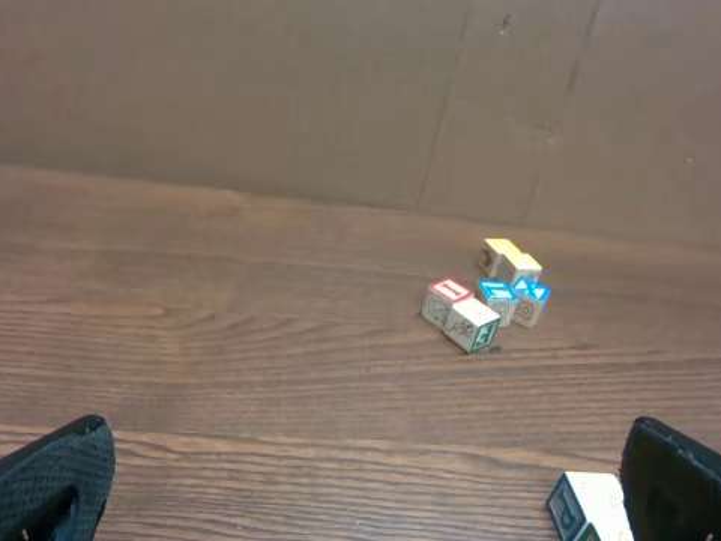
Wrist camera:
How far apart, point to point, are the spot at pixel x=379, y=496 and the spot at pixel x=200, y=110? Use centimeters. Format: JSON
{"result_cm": 47}
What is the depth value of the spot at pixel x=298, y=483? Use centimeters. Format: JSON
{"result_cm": 27}
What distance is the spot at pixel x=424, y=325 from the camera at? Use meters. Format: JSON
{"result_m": 0.42}
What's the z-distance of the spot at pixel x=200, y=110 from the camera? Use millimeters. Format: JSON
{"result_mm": 561}
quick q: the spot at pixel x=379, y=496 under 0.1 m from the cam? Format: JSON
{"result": false}
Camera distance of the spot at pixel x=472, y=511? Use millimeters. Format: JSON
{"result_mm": 273}
